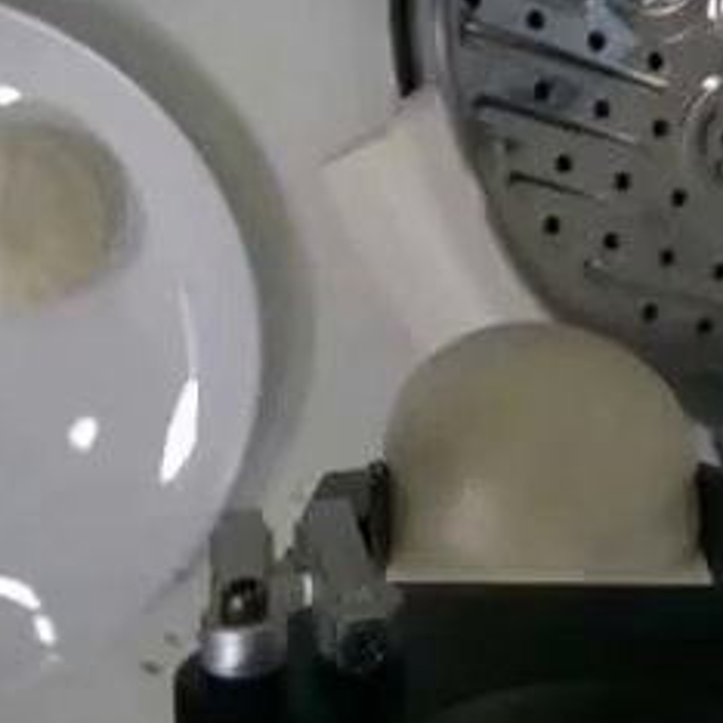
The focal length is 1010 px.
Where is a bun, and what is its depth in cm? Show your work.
Location: (539, 449)
Endpoints: (384, 451), (699, 451)
Size in the image = 699 - 384 = 315 px
Actual size: about 7.1 cm
Distance = focal length * actual size / size in the image = 1010 * 7.1 / 315 = 22.8 cm
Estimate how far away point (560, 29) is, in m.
0.37
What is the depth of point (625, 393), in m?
0.23
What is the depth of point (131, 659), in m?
0.51
